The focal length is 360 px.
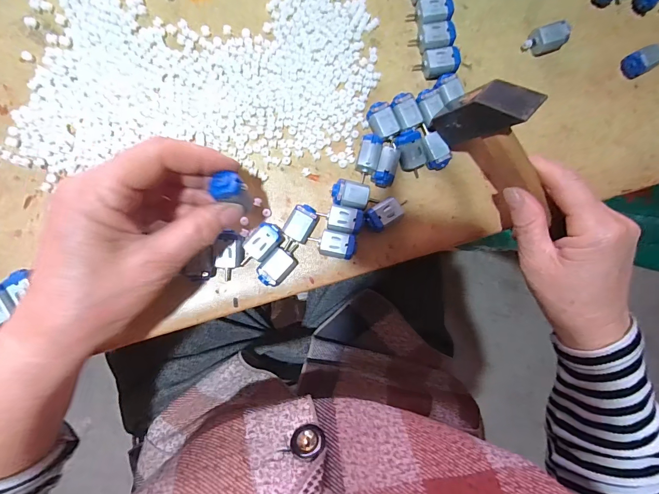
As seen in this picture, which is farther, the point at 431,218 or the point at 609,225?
the point at 431,218

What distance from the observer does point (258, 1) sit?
27.1cm

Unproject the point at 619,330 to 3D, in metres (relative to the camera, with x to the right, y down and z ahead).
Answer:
(0.199, 0.057, 0.245)

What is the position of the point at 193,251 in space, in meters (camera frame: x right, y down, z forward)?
(-0.077, 0.003, 0.202)

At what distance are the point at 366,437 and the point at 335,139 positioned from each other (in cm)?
22.1

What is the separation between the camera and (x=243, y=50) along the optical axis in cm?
26.7

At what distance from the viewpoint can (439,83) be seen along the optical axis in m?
0.277

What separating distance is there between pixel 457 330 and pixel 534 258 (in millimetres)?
883

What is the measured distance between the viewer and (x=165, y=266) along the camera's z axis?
193mm

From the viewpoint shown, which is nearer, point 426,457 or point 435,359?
point 426,457

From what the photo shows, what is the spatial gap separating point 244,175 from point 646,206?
0.528 m

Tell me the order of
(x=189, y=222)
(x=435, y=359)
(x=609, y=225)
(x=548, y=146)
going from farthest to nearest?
(x=435, y=359)
(x=548, y=146)
(x=609, y=225)
(x=189, y=222)

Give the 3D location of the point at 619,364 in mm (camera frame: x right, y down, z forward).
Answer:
(199, 81, 245)

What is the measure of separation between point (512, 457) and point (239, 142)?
291 mm

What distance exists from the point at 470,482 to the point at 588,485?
0.146 metres

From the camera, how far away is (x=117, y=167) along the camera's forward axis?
177 mm

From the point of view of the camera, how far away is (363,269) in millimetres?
279

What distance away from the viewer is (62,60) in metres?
0.250

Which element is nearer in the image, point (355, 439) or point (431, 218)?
point (355, 439)

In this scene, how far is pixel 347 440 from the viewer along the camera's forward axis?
25.3cm

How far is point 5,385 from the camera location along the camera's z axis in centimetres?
17.2

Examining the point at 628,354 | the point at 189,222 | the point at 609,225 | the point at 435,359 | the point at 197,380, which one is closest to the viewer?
the point at 189,222

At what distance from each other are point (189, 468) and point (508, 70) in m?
0.383
